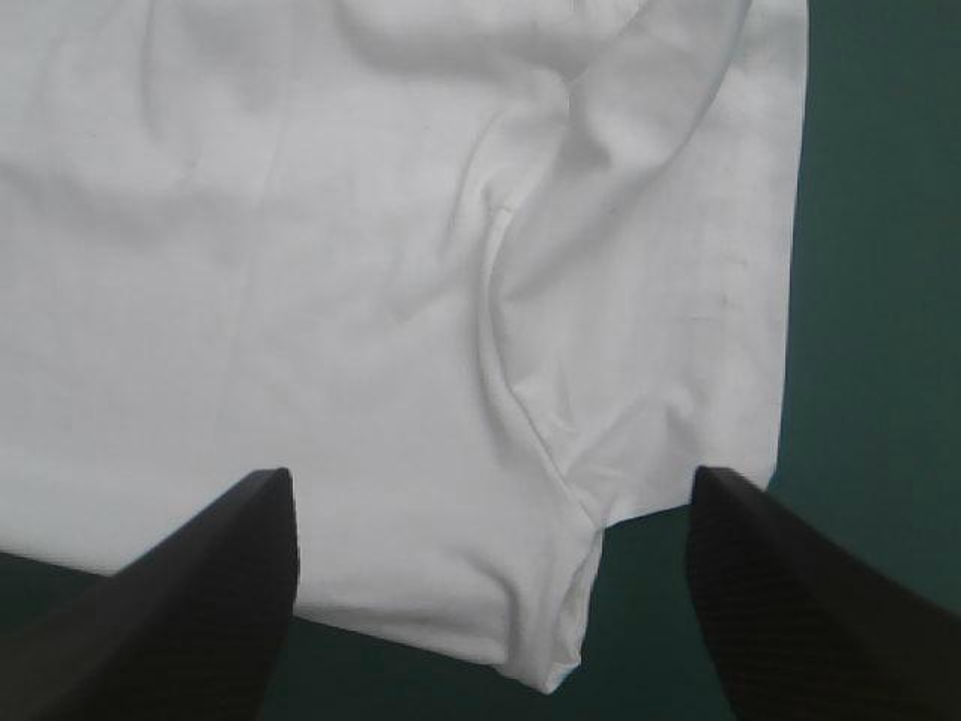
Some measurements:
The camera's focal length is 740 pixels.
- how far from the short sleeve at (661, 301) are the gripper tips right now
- 17.3 centimeters
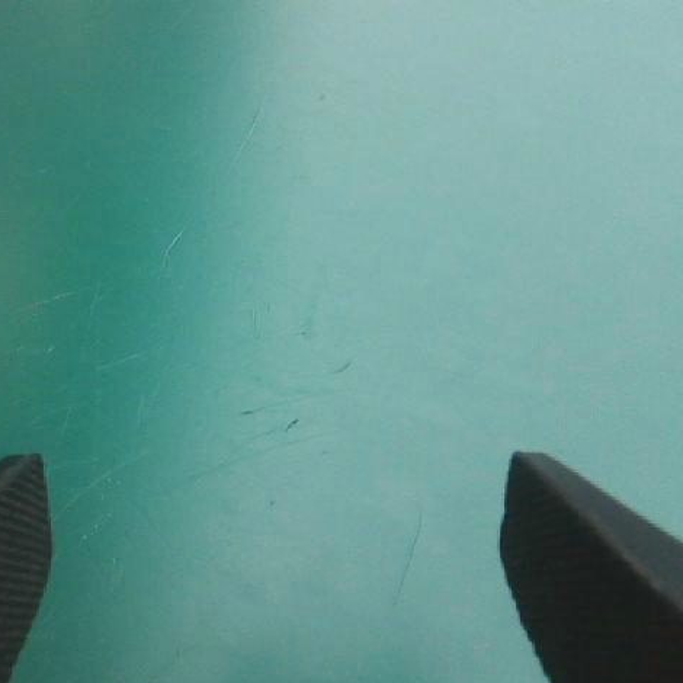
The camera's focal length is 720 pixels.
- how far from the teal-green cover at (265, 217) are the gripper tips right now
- 23.2 centimeters
